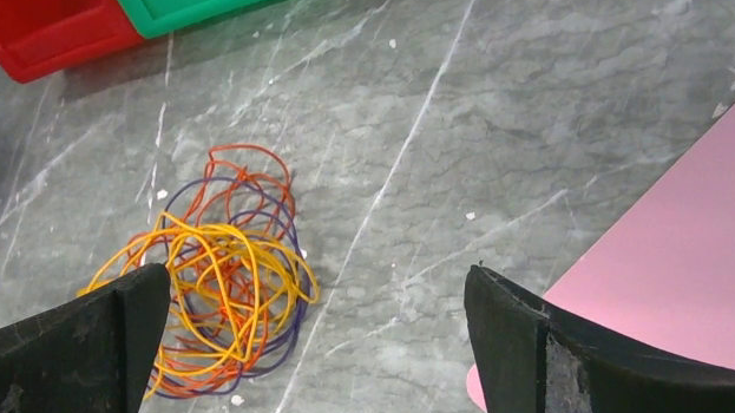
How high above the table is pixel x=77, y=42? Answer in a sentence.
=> It's 0.036 metres up.
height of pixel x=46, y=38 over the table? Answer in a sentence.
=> It's 0.042 metres up.
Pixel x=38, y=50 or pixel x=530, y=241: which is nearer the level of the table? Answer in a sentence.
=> Pixel x=530, y=241 is lower.
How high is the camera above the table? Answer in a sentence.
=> The camera is at 0.267 metres.
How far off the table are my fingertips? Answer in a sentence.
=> The tips are 0.131 metres up.
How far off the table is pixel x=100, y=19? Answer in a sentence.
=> Its height is 0.042 metres.
